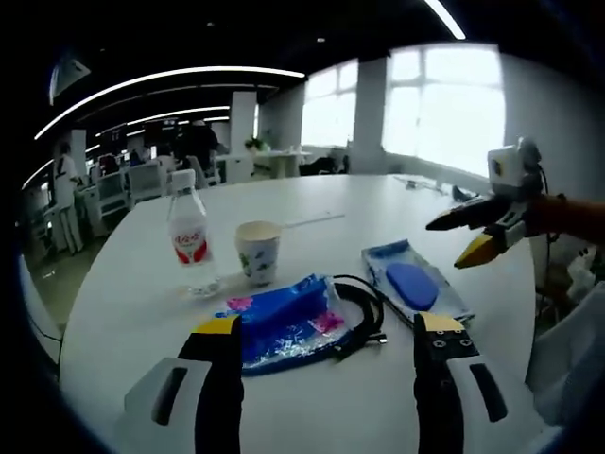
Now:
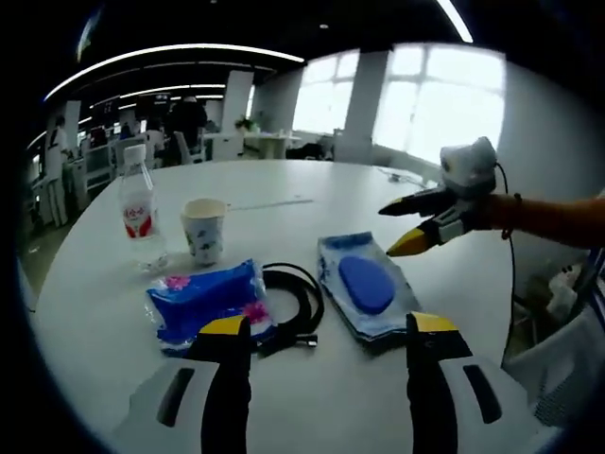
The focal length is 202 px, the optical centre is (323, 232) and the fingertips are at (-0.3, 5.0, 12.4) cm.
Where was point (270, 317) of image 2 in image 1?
[345, 323]
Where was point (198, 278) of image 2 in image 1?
[259, 297]
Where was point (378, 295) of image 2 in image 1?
[425, 295]
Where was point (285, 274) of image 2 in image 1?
[346, 286]
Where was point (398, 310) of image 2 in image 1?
[444, 306]
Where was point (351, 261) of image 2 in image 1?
[395, 267]
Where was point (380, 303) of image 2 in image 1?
[428, 301]
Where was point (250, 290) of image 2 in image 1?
[323, 302]
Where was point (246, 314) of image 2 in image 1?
[320, 324]
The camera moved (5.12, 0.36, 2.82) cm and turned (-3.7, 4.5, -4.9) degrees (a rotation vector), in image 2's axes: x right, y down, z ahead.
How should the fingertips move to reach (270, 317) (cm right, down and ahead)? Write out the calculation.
In image 1: (345, 323)
Lens distortion: too large to triangulate
Depth ~ 17.9 cm
Right of the camera ~ -5.1 cm
Down from the camera ~ 8.3 cm
Offset = (right, down, depth) - fingertips = (-5.1, 8.3, 17.9) - (-0.3, 5.0, 12.4) = (-4.8, 3.3, 5.5) cm
Between the fingers? no
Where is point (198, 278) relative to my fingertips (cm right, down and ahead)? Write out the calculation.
In image 1: (259, 297)
Lens distortion: too large to triangulate
Depth ~ 21.4 cm
Right of the camera ~ -15.8 cm
Down from the camera ~ 5.8 cm
Offset = (right, down, depth) - fingertips = (-15.8, 5.8, 21.4) - (-0.3, 5.0, 12.4) = (-15.5, 0.8, 9.0) cm
Between the fingers? no
